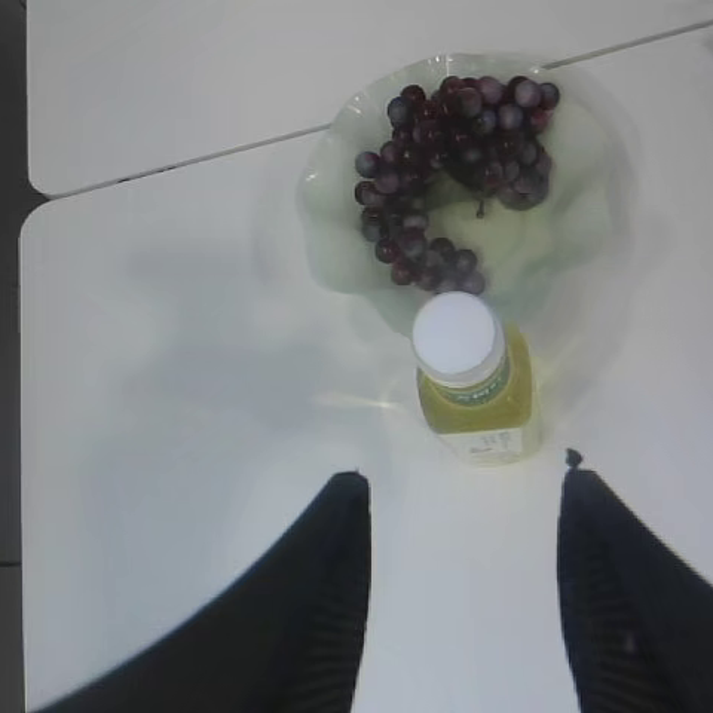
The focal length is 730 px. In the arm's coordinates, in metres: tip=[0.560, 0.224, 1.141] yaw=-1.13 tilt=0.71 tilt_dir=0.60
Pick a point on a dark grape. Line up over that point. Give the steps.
Dark grape: at (367, 162)
Going straight down, the gripper lands at: (534, 568)
Error right in the picture ≈ -0.107 m
Error up in the picture ≈ 0.274 m
Picture right, in the arm's axes = (cos(yaw), sin(yaw)) = (cos(-1.13), sin(-1.13)) = (0.427, -0.904)
Picture up, in the arm's axes = (-sin(yaw), cos(yaw)) = (0.904, 0.427)
Move = error right × picture right + error up × picture up = -0.107 × (0.427, -0.904) + 0.274 × (0.904, 0.427) = (0.202, 0.214) m
Goal = tip + move = (0.560, 0.224) + (0.202, 0.214) = (0.762, 0.438) m
Length of the move = √(0.202² + 0.214²) = 0.294 m
Lined up already (within 0.02 m)? 0.294 ≥ 0.02, so no
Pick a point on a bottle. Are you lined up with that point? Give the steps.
Bottle: at (476, 385)
Going straight down, the gripper lands at: (534, 568)
Error right in the picture ≈ -0.018 m
Error up in the picture ≈ 0.076 m
Picture right, in the arm's axes = (cos(yaw), sin(yaw)) = (cos(-1.13), sin(-1.13)) = (0.427, -0.904)
Picture up, in the arm's axes = (-sin(yaw), cos(yaw)) = (0.904, 0.427)
Move = error right × picture right + error up × picture up = -0.018 × (0.427, -0.904) + 0.076 × (0.904, 0.427) = (0.061, 0.049) m
Goal = tip + move = (0.560, 0.224) + (0.061, 0.049) = (0.621, 0.273) m
Length of the move = √(0.061² + 0.049²) = 0.078 m
Lined up (within 0.02 m)? 0.078 ≥ 0.02, so no
